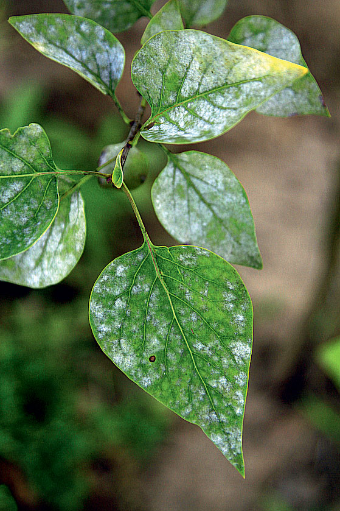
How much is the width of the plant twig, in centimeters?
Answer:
Approx. 0.3 cm.
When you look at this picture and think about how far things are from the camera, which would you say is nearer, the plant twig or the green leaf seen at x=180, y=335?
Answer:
The green leaf.
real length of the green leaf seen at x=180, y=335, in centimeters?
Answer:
Approx. 8.4 cm.
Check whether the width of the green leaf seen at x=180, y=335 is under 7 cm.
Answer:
Yes.
